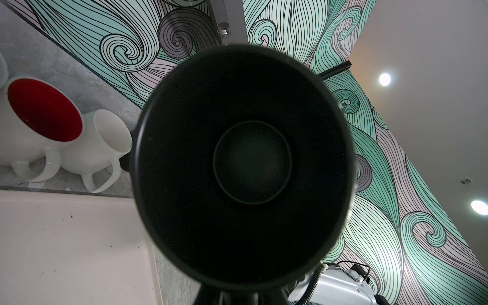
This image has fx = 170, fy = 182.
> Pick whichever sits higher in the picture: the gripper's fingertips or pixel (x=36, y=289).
The gripper's fingertips.
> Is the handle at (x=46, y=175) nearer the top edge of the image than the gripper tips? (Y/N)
Y.
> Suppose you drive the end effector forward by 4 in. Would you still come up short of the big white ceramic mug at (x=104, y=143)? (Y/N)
Y.
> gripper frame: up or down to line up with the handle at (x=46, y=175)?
down
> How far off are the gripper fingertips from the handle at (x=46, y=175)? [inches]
10.8
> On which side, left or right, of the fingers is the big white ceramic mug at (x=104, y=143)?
left
